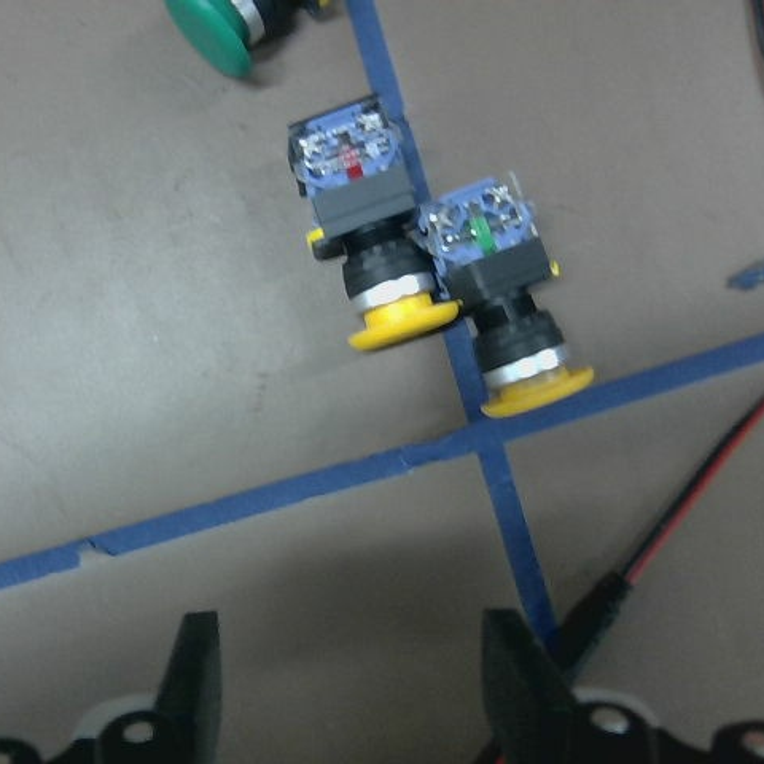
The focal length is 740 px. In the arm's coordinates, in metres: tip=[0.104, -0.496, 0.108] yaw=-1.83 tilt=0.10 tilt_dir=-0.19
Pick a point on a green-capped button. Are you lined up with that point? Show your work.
Green-capped button: at (214, 27)
Spot straight below the gripper: (329, 534)
Offset right in the picture ≈ -0.034 m
Offset up in the picture ≈ 0.173 m
Picture right, in the arm's axes = (cos(yaw), sin(yaw)) = (cos(-1.83), sin(-1.83)) = (-0.256, -0.967)
Picture up, in the arm's axes = (-sin(yaw), cos(yaw)) = (0.967, -0.256)
Move = offset right · picture right + offset up · picture up = -0.034 · (-0.256, -0.967) + 0.173 · (0.967, -0.256) = (0.176, -0.011) m
New position = tip + move = (0.104, -0.496) + (0.176, -0.011) = (0.280, -0.507) m
Length of the move = √(0.176² + (-0.011)²) = 0.176 m
Lined up (within 0.02 m)? 0.176 ≥ 0.02, so no
